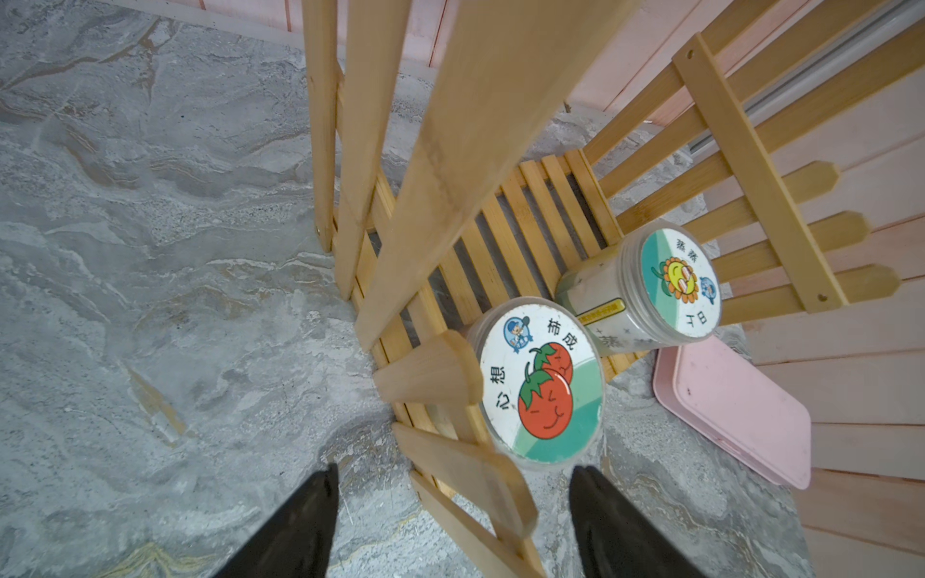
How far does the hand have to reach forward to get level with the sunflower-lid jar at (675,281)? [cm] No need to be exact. Around 13 centimeters forward.
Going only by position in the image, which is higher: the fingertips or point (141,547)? In the image, the fingertips appear higher than point (141,547).
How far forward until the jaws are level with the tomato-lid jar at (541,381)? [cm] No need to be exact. Still 7 centimeters.
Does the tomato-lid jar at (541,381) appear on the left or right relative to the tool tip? Confirmed: right.
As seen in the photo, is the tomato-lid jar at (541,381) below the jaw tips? No.
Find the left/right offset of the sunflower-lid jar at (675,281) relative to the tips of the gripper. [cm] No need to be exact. Around 15 centimeters right.
